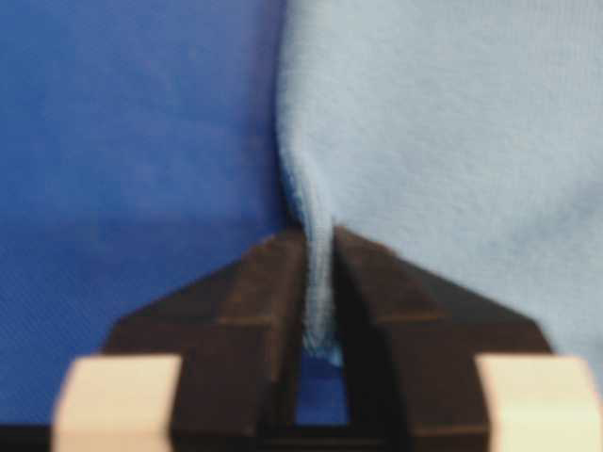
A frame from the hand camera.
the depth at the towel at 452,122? The towel at 452,122 sits about 173 mm away.
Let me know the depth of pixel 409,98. I'd say 174 mm.
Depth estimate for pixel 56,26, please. Looks like 153 mm.
